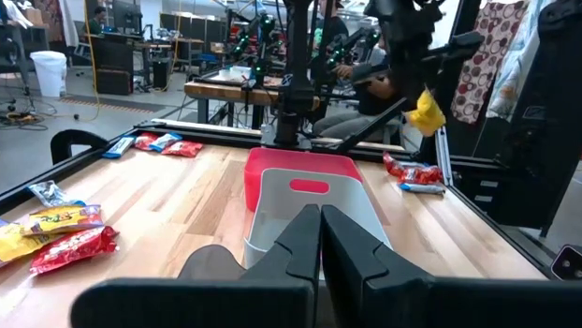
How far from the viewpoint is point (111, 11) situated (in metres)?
4.67

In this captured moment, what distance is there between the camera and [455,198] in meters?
0.61

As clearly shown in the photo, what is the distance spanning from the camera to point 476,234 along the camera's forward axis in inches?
18.85

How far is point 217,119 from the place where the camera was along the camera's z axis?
2320 millimetres

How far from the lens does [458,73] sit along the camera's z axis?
688mm

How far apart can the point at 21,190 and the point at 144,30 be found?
527.7 cm

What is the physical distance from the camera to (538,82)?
72.6cm

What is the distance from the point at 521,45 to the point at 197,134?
292.2 centimetres

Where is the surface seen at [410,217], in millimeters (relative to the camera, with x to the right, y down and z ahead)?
(203, 91, 510)

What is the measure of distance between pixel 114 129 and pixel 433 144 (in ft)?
11.54

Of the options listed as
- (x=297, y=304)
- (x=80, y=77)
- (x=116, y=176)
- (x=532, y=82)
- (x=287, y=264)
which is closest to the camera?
(x=297, y=304)

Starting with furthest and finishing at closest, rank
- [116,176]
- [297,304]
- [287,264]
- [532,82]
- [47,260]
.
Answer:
[532,82], [116,176], [47,260], [287,264], [297,304]

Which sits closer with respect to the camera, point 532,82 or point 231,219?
point 231,219

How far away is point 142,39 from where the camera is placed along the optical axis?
4.86m

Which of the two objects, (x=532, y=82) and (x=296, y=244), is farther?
(x=532, y=82)

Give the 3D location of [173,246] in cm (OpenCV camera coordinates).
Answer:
(-14.6, 10.2, 37.7)

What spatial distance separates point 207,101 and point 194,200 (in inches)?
56.29

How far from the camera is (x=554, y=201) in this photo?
0.83 meters

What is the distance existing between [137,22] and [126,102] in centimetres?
131.9

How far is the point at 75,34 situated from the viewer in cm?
480.1

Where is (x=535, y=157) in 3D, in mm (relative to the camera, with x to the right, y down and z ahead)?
(638, -16, 773)

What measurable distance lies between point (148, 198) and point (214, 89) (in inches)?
53.07
